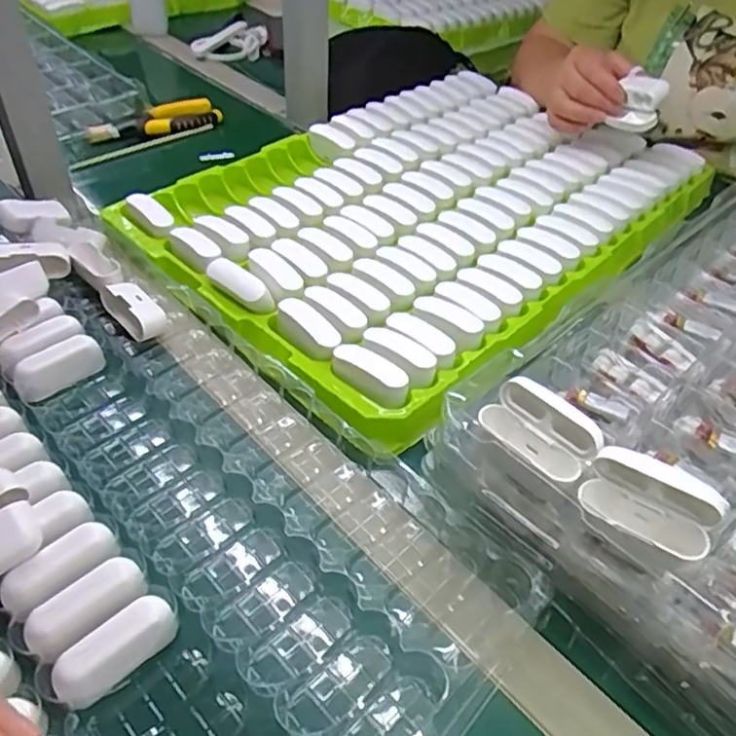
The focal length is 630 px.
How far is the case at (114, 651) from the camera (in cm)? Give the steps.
Edge pixels: (56, 695), (172, 608)
Actual span ≈ 7.6 cm
Apparent span = √((172 - 56)² + (695 - 608)²) = 145 px
Distance from the camera = focal length × actual span / apparent span = 630 × 7.6 / 145 = 33.0 cm
